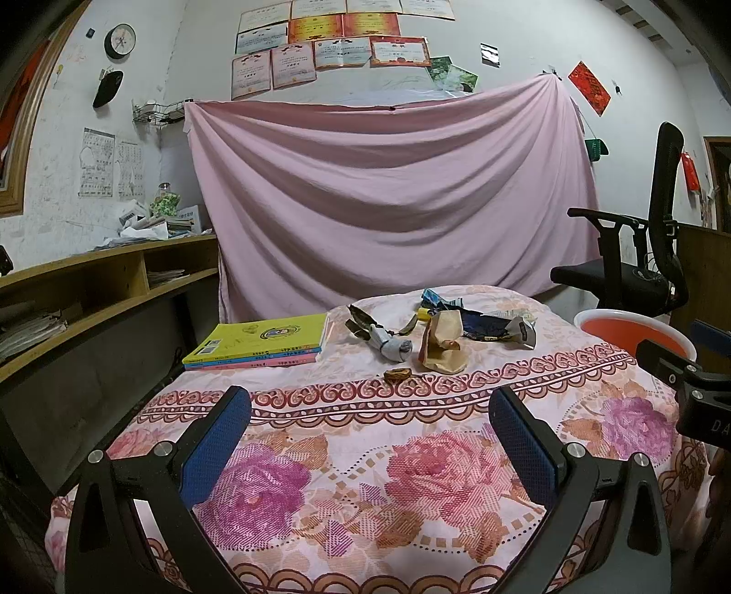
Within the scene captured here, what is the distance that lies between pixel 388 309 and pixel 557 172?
49.02 inches

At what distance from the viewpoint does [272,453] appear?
0.582ft

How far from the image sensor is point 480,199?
1052mm

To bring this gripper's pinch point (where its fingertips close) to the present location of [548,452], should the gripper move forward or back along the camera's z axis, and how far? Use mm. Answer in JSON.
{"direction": "back", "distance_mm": 70}

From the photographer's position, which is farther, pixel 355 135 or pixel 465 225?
pixel 465 225

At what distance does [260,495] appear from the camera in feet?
0.459

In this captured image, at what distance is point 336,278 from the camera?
3.518 ft

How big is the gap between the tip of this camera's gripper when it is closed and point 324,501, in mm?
84

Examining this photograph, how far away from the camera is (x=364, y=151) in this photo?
98.0 cm

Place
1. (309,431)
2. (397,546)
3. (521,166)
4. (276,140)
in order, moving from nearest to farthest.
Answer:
(397,546)
(309,431)
(276,140)
(521,166)

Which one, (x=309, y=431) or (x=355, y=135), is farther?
(x=355, y=135)

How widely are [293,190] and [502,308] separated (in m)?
0.892

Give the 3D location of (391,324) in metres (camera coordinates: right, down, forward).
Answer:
(0.034, 0.022, 0.387)

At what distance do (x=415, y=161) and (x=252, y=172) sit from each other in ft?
2.137

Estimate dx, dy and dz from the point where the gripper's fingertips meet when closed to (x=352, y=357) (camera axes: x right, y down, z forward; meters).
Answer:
(-0.016, 0.021, 0.183)

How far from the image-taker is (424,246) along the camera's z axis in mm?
1087

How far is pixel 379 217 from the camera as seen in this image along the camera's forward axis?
104.0 cm

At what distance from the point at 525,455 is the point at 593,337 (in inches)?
11.71

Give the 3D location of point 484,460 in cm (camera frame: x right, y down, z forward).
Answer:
(7.7, 9.9, 15.3)

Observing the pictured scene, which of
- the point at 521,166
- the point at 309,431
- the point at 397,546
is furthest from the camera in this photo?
the point at 521,166

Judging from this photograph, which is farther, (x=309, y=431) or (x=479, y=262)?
(x=479, y=262)

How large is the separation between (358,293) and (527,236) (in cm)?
78.8

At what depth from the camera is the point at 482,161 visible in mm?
1003

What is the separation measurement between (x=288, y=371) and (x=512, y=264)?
3.621 ft

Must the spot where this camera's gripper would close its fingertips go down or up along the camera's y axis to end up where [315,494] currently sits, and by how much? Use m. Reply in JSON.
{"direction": "down", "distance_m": 0.079}

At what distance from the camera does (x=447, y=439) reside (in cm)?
18.1

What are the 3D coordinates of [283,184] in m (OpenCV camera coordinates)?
(-0.322, -0.479, 0.982)
